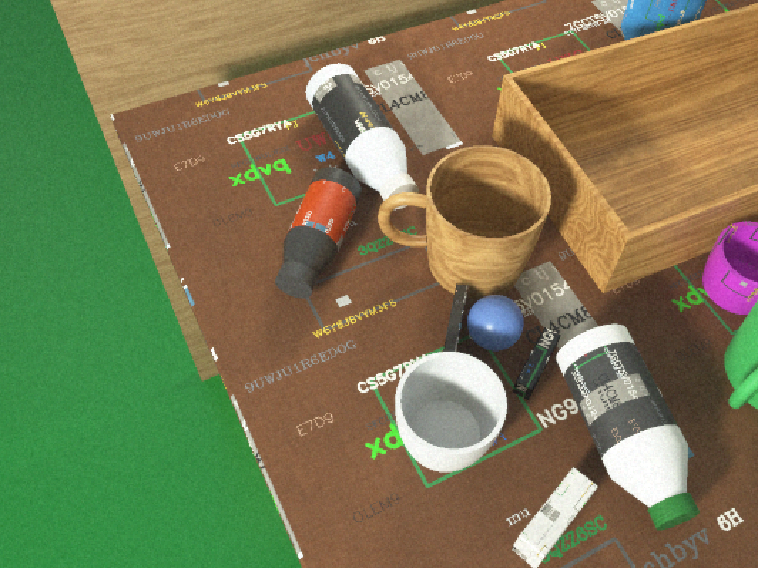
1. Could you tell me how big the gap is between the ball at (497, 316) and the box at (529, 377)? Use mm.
13
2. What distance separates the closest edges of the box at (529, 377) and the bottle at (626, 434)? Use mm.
6
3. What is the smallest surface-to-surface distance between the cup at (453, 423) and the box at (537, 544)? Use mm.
50
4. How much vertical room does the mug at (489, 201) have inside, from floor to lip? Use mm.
82
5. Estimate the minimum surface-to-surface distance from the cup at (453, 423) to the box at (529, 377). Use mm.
28
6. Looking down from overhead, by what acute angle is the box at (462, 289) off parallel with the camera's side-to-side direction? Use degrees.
77
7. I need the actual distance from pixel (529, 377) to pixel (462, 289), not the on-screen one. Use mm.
84
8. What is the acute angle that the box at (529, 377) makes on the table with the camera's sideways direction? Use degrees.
60
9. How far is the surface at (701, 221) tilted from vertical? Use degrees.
0
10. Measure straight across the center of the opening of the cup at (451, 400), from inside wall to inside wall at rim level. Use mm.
67
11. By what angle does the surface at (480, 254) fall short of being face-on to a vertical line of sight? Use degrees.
87
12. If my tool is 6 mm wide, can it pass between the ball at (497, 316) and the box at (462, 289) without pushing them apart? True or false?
false
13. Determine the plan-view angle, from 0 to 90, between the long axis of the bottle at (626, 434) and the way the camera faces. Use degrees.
17
